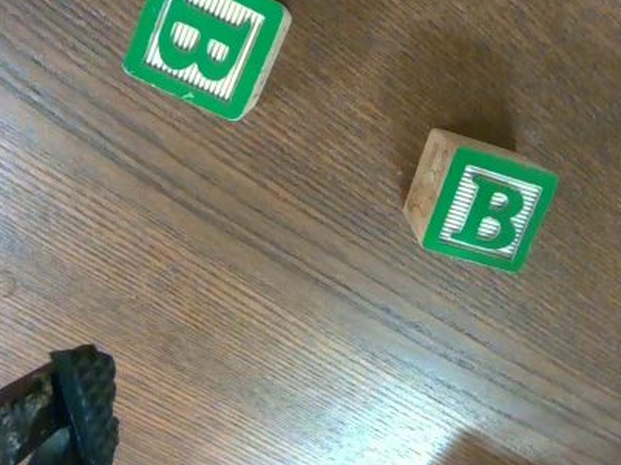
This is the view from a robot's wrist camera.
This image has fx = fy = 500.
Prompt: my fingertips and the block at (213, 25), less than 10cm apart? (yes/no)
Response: yes

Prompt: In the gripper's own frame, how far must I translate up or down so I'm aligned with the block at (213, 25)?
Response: up by 5.6cm

